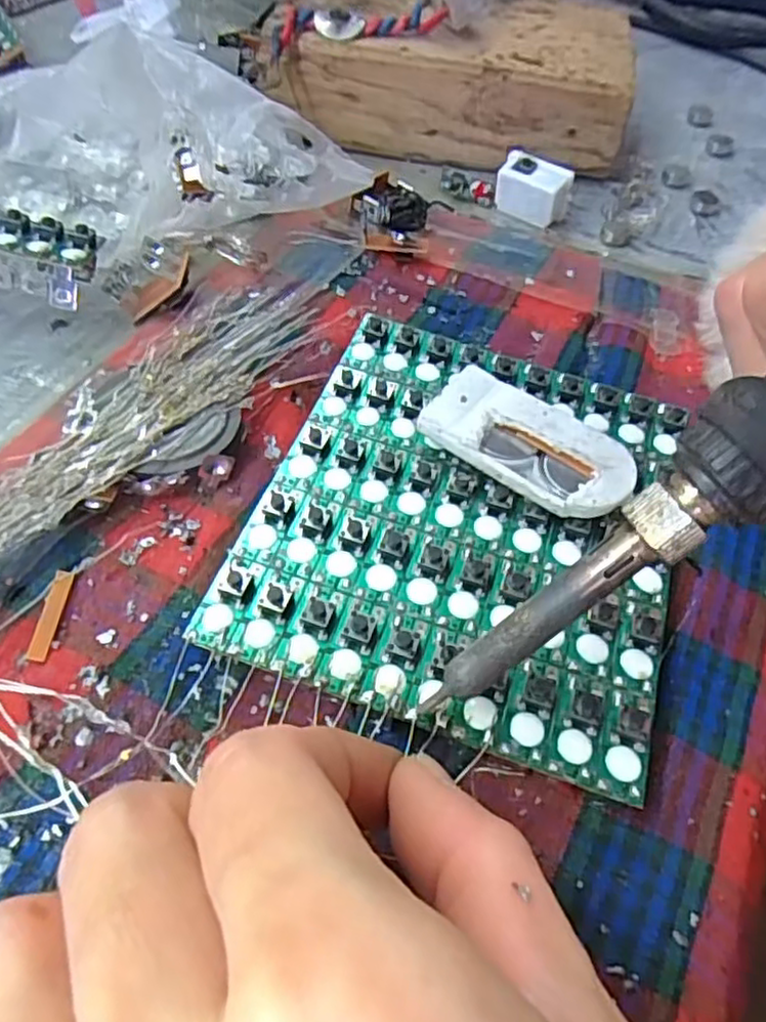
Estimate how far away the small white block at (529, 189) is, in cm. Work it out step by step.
Endpoints: (496, 176), (568, 205)
True size ≈ 2.9 cm
Apparent size = √((568 - 496)² + (205 - 176)²) = 78 px
Focal length ≈ 700 px
Distance = focal length × true size / apparent size = 700 × 2.9 / 78 = 26.0 cm
